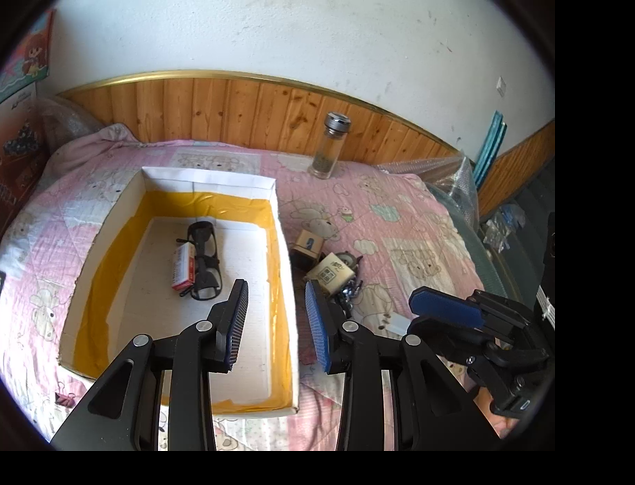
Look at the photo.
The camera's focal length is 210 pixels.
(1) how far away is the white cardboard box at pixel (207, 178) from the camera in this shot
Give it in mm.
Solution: 307 millimeters
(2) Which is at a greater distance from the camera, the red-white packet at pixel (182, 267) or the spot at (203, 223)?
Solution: the spot at (203, 223)
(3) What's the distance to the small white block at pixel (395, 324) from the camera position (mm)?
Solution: 298 millimeters
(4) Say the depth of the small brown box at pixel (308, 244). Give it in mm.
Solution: 346 millimeters
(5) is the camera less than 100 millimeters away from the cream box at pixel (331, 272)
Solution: no
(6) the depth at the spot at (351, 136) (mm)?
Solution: 637 millimeters
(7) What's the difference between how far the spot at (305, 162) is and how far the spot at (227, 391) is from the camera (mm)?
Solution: 421 millimeters
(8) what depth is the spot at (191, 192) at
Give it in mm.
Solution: 327 millimeters
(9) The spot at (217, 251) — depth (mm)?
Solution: 355 millimeters
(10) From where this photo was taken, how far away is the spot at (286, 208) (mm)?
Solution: 467 millimeters
